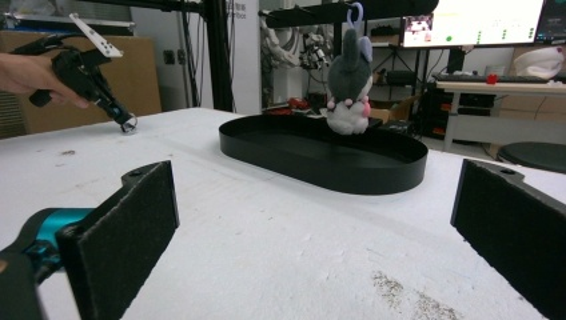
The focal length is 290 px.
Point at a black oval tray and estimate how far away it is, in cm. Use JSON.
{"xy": [274, 139], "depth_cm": 47.1}
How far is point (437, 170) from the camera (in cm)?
34.4
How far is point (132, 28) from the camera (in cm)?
209.3
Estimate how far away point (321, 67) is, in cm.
293.7
